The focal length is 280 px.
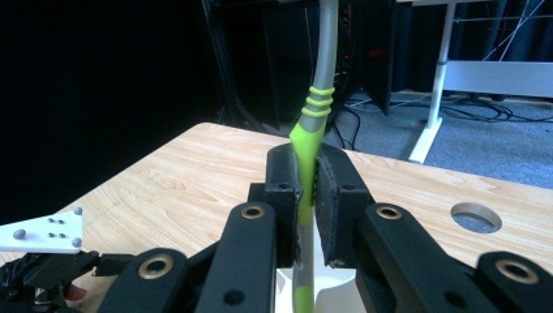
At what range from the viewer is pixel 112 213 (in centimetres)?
43.6

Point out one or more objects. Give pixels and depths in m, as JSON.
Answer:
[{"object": "tabletop", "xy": [475, 217], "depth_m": 0.352}, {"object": "grey-and-lime-green stick-shaped utensil", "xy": [312, 123], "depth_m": 0.094}]

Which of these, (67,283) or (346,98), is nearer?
(67,283)

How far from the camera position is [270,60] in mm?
1636

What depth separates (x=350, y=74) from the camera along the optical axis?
2.027 metres

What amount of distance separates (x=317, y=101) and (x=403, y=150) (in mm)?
1547

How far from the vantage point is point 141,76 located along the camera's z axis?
3.943ft

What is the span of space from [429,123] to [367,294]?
1727mm

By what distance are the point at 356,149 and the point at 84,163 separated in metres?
1.270

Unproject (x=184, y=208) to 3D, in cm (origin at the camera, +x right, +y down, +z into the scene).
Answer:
(-13.6, 7.7, 42.1)

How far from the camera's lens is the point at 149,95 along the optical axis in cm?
125.0

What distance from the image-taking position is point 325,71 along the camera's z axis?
9.0 centimetres

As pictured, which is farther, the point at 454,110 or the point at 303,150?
the point at 454,110

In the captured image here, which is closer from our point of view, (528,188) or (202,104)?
(528,188)

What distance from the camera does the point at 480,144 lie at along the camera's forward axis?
1417 mm

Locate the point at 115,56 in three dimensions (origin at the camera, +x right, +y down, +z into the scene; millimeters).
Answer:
(-623, -386, 1092)

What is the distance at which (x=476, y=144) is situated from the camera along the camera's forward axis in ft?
4.664

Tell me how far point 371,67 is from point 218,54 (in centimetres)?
92.8
